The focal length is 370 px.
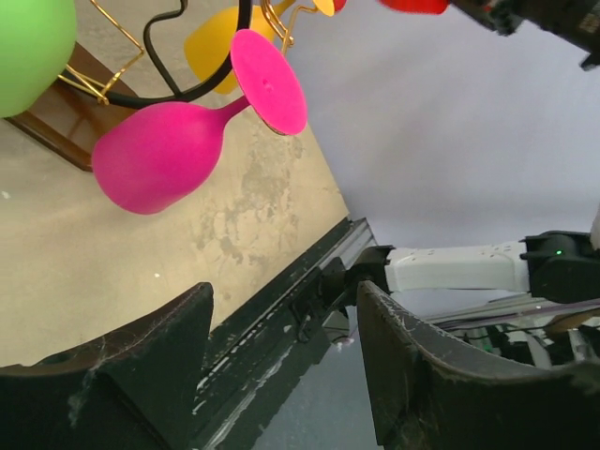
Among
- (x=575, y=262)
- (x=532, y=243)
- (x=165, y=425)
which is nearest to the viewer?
(x=165, y=425)

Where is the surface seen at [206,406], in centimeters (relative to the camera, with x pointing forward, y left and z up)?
(42.9, 11.6, -21.1)

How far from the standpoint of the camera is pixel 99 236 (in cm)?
39.0

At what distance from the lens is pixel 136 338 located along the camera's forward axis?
0.281ft

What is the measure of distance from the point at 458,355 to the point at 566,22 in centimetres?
45.1

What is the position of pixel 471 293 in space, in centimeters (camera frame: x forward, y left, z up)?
(84.3, -38.7, -15.3)

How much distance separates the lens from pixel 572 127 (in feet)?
2.116

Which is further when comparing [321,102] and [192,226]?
[321,102]

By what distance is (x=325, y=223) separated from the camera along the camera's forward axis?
2.547 feet

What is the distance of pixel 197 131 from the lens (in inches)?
10.58

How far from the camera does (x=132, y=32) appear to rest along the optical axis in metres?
0.508

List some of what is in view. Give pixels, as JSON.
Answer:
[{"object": "pink glass", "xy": [159, 159]}]

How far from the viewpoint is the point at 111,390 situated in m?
0.068

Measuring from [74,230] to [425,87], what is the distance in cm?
67.1

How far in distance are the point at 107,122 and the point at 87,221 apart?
0.396ft

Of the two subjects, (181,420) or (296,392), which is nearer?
(181,420)

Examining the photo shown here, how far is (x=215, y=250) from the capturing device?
512mm

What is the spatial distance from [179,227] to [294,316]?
0.789 feet
